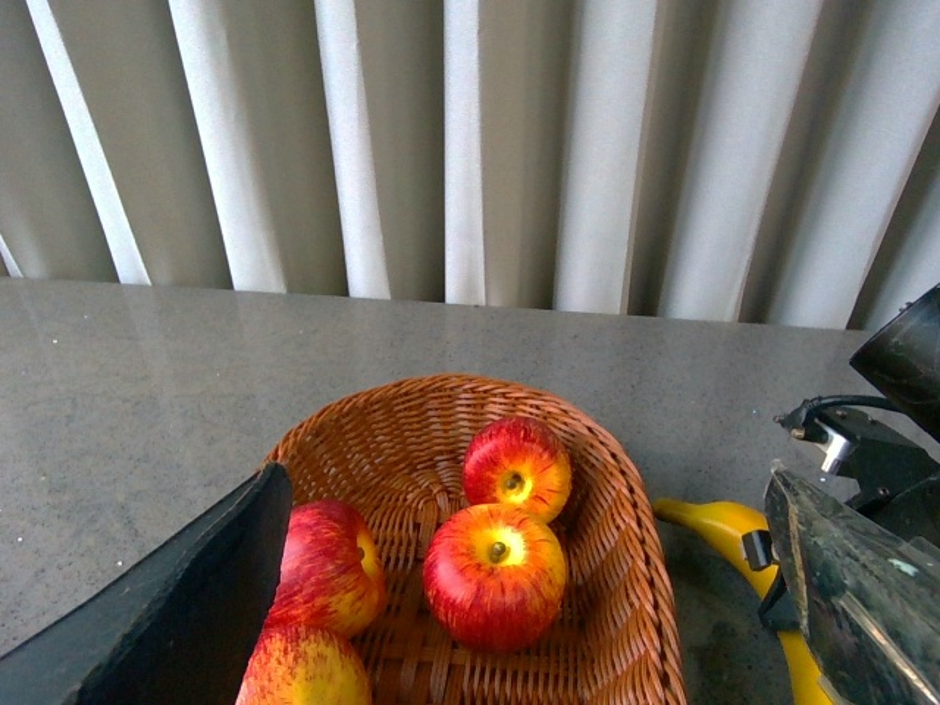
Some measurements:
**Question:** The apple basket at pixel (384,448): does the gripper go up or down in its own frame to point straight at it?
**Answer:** down

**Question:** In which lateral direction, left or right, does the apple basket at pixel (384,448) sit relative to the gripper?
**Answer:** left

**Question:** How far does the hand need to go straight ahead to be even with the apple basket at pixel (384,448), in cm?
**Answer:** 26.0 centimeters

